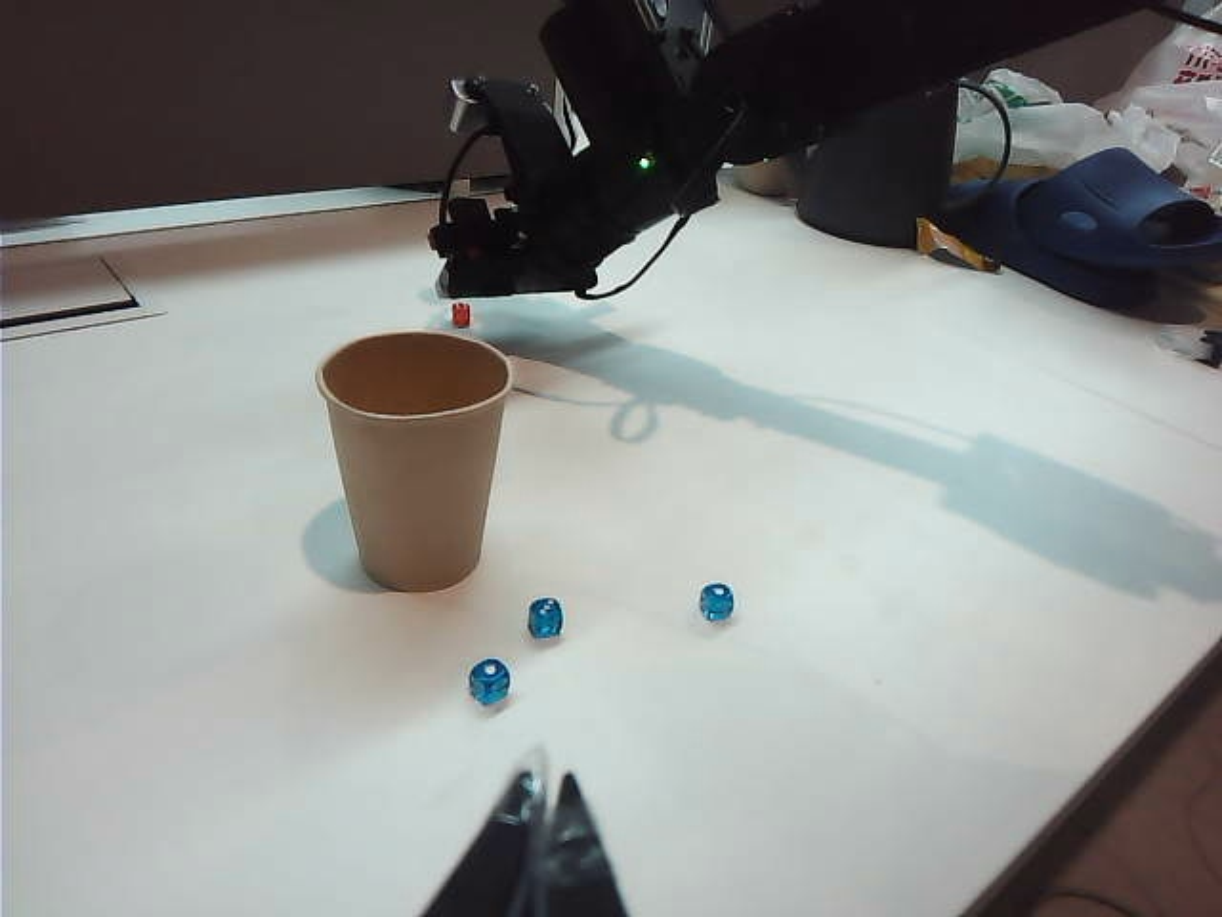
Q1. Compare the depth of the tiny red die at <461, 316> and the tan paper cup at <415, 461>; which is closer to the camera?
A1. The closer one is the tan paper cup.

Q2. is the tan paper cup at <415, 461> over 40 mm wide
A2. Yes

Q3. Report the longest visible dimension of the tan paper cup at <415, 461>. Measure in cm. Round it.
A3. About 11 cm, I think.

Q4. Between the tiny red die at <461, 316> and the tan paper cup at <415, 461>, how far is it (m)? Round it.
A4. Roughly 0.30 m.

